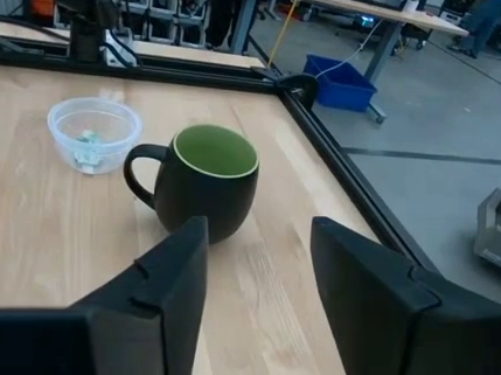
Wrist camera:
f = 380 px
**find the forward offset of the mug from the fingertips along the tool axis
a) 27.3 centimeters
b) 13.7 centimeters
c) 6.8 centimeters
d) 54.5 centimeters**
a

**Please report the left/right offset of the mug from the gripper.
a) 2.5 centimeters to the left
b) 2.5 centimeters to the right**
a

